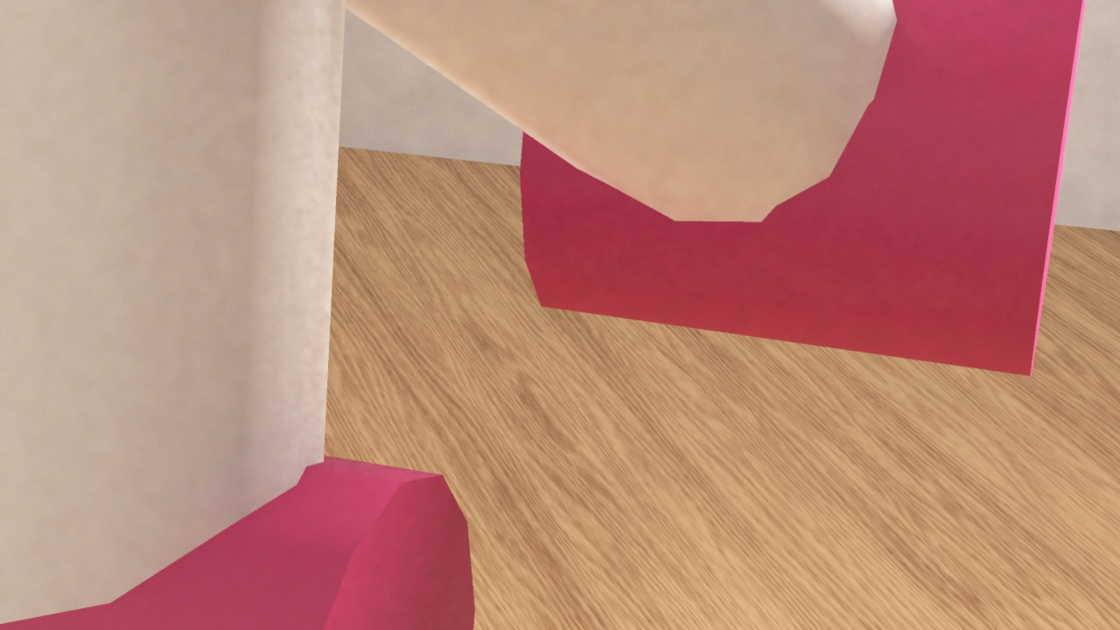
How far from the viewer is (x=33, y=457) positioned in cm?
29.8

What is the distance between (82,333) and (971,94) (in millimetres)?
188

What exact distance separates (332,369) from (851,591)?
2.206 ft

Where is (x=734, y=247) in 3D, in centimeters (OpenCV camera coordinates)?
(3.6, -1.4, 42.2)

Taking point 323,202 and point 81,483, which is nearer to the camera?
point 81,483

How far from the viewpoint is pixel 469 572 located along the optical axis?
37.2cm

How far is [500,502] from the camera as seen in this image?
6.634 ft

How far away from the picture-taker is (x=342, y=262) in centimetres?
253.8

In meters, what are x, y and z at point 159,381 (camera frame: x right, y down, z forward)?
(-0.058, 0.010, 0.299)

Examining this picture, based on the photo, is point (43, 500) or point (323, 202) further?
point (323, 202)

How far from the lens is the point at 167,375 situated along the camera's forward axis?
0.299 meters

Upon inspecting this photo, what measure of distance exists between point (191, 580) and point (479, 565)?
1623 mm

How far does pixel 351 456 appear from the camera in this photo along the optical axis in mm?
2098

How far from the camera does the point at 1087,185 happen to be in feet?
8.803

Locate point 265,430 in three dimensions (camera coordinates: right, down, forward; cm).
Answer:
(-4.5, 1.8, 31.4)

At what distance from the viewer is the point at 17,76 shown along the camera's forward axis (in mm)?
283

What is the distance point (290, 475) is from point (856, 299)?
5.74 inches

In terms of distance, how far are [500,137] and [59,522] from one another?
2558mm

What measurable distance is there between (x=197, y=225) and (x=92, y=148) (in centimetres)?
1.9

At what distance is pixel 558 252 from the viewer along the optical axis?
0.435 m
